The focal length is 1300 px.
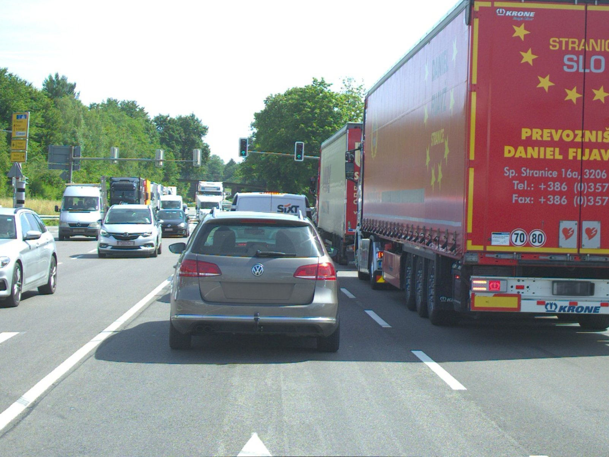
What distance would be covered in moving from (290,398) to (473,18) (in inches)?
251

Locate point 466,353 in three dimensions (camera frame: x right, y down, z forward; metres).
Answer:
(1.77, 1.36, 14.28)

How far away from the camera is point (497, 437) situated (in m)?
8.74

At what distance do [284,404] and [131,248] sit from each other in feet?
101

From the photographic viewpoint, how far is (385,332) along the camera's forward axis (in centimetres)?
1627

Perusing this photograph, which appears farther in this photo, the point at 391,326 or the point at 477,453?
the point at 391,326

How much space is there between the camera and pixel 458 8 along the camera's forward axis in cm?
1469

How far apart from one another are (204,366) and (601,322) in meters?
6.99

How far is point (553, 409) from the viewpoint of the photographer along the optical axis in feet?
32.8

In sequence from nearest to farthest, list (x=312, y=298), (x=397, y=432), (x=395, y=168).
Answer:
(x=397, y=432)
(x=312, y=298)
(x=395, y=168)

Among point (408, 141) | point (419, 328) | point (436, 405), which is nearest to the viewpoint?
point (436, 405)

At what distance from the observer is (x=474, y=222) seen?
14273 mm

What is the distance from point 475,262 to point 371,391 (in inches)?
157

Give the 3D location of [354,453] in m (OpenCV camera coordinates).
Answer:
(0.31, 1.39, 8.12)

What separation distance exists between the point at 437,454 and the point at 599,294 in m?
7.17

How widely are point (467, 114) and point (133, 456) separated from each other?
8282 millimetres

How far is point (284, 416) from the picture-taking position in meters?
9.47

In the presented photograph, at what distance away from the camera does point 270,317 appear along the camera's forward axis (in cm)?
1262

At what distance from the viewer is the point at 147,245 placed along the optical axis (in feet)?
132

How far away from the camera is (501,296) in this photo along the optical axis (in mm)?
14631

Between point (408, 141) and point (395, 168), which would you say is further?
point (395, 168)

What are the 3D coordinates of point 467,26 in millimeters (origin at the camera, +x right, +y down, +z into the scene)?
(1891, -2318, 15091)

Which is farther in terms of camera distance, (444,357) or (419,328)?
(419,328)
